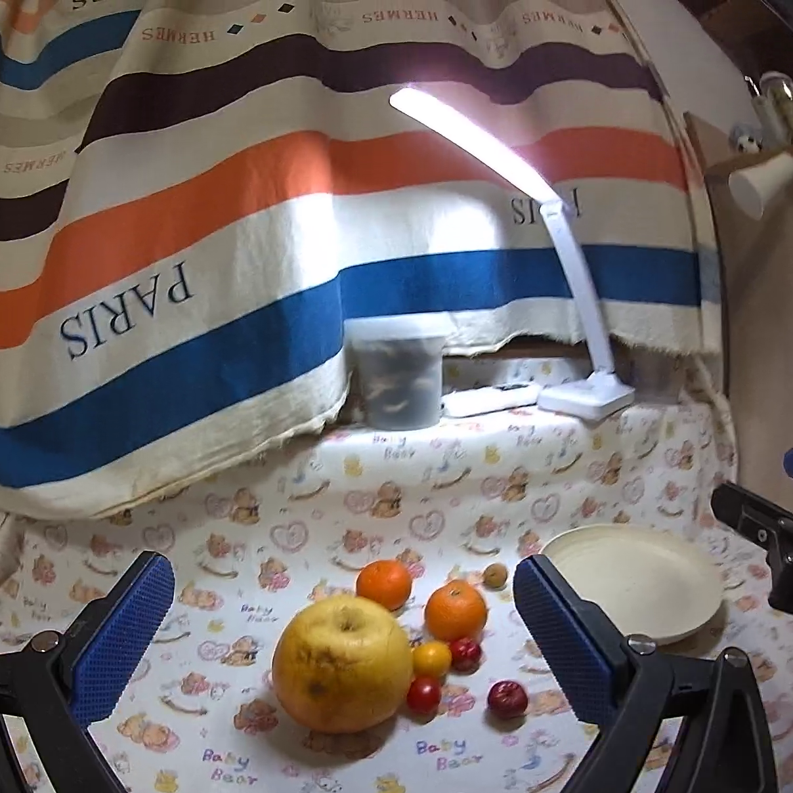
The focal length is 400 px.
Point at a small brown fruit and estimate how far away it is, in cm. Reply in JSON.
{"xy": [494, 575], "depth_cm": 34.0}
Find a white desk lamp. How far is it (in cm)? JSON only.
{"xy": [586, 394], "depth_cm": 37.3}
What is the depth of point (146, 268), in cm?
28.6
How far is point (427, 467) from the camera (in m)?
0.362
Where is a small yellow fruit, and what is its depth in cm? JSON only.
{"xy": [432, 658], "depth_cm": 24.1}
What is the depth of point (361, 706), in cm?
18.6
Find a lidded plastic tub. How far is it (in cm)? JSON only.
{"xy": [399, 381], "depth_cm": 36.3}
